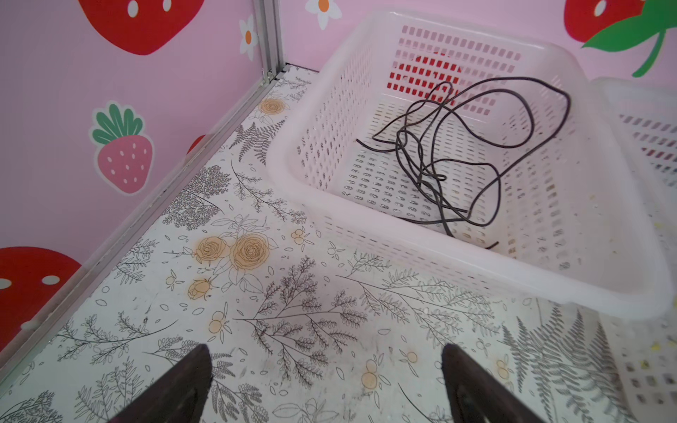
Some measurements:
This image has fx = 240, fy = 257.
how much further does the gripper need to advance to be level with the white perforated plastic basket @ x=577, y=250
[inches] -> 3.5 in
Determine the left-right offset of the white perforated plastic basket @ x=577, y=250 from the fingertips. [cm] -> 19.3 cm right
